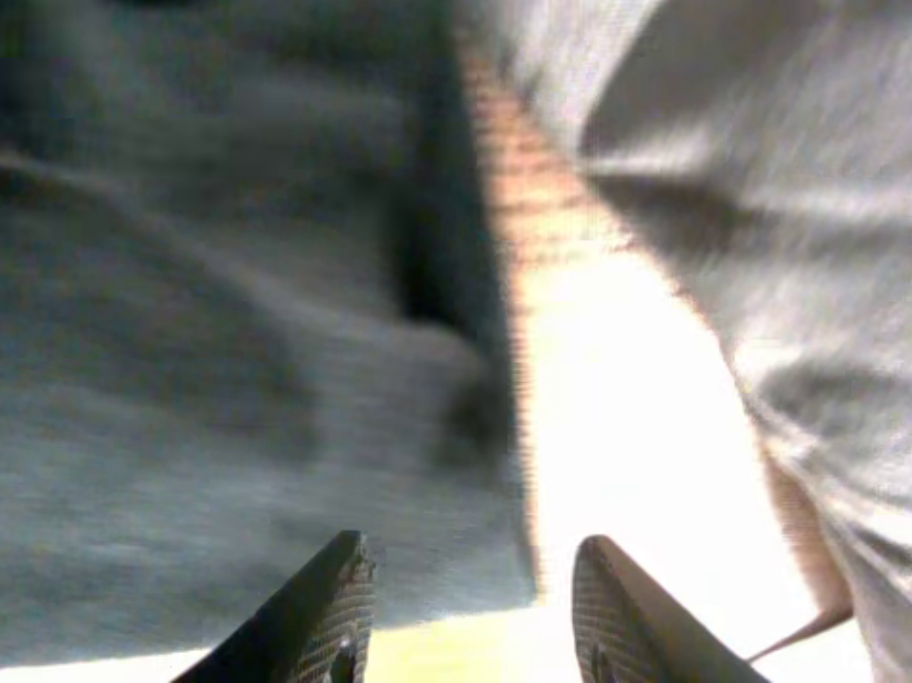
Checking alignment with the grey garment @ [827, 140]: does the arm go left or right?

Right.

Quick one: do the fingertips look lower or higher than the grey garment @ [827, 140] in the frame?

Lower.

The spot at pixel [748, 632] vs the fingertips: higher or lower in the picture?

Lower.

